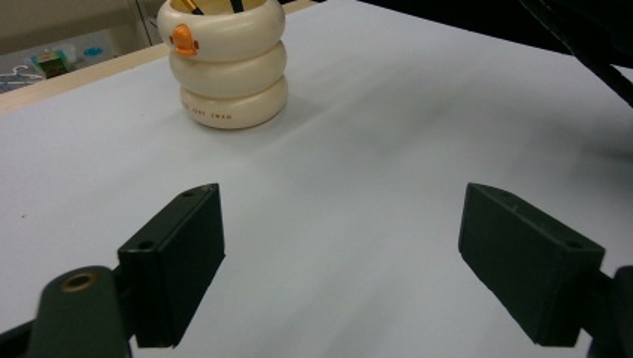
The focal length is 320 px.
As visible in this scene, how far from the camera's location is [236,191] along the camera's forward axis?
24.6 cm

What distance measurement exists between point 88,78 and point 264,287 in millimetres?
390

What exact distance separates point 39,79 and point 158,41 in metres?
0.779

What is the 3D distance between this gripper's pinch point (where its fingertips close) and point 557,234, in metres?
0.060

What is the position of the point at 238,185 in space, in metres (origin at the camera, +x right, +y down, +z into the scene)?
(-0.059, 0.006, 0.250)

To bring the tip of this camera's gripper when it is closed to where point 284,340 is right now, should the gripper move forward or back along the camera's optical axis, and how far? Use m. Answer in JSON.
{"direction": "forward", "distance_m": 0.057}

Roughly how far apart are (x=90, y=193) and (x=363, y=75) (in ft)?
0.972

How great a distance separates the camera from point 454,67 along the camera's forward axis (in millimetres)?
393

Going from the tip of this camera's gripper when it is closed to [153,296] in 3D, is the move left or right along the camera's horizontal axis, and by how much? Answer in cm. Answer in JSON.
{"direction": "left", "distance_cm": 4.4}

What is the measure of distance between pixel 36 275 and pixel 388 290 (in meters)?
0.212

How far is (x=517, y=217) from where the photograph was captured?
77 mm

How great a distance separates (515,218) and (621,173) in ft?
0.906

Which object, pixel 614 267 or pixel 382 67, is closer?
pixel 614 267

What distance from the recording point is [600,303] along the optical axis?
0.205 ft

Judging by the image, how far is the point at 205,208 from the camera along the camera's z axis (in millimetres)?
86

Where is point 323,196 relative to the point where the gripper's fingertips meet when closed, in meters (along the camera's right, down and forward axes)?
(-0.005, 0.007, 0.131)

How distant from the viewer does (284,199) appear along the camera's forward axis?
9.46 inches

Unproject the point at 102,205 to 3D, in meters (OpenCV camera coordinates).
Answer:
(-0.155, 0.020, 0.234)

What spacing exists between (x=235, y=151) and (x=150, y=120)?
0.102 metres

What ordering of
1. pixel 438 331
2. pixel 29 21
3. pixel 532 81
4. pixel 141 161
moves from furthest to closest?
1. pixel 29 21
2. pixel 532 81
3. pixel 141 161
4. pixel 438 331

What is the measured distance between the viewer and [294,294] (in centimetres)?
18.7

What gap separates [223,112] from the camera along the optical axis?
0.914 ft

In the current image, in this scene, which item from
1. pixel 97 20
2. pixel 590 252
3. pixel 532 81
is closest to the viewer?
pixel 590 252

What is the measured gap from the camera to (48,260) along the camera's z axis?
201 millimetres

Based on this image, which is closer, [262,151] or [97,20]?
[262,151]

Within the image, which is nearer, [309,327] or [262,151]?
[309,327]

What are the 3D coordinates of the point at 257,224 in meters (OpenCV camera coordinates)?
(-0.040, 0.032, 0.223)
